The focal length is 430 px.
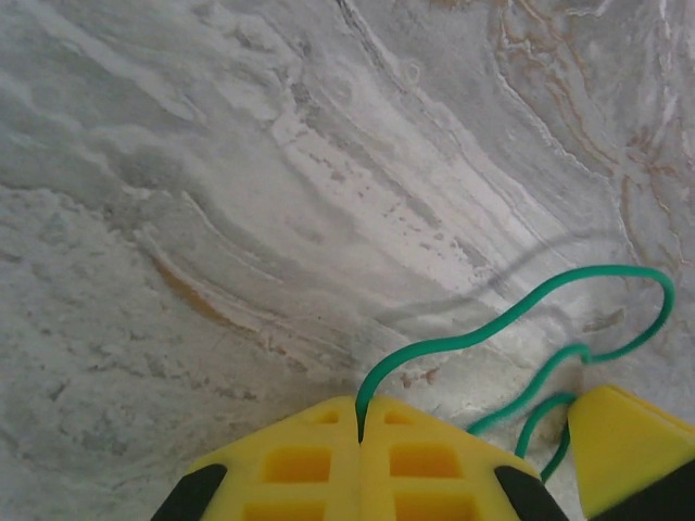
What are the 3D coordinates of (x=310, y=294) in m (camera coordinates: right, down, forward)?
(-0.009, 0.007, 0.085)

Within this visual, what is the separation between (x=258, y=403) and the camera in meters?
0.086

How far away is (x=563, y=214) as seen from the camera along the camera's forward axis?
11.9 cm

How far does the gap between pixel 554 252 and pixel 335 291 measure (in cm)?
7.1

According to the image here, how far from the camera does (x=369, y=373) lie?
0.098 metres

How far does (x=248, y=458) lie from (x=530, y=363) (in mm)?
96

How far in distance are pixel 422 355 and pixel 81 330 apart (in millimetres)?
73

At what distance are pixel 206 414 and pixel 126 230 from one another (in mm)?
38

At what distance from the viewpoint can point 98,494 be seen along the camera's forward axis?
74 mm

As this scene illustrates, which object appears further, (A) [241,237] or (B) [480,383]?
(B) [480,383]

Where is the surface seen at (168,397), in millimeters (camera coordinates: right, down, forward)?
(-33, 25, 76)

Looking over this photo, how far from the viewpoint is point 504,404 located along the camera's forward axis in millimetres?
129

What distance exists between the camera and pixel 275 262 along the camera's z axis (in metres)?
0.080

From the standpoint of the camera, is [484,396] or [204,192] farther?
[484,396]

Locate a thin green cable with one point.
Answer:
(510, 319)

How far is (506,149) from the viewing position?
10.2 centimetres

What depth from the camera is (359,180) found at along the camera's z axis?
0.276ft

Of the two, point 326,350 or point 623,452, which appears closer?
point 326,350
